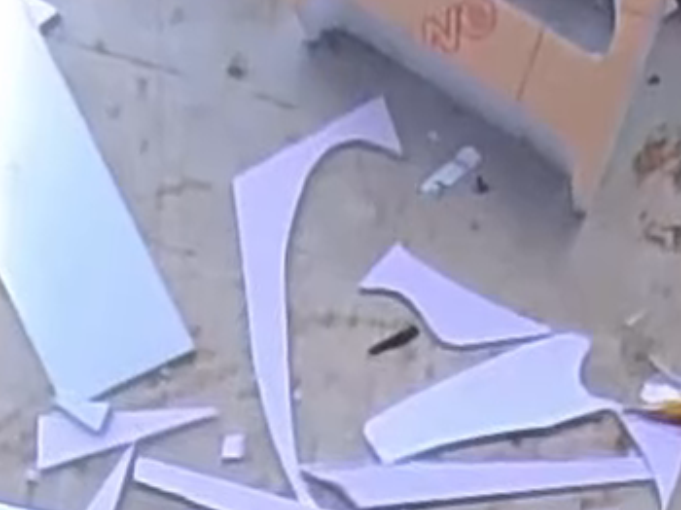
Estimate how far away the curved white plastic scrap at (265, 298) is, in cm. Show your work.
Edges: (382, 98), (286, 481)
True size: about 13.8 cm
Apparent size = sqrt((382 - 286)^2 + (481 - 98)^2) = 395 px
Focal length: about 1540 px
Depth = focal length * true size / apparent size = 1540 * 13.8 / 395 = 53.8 cm
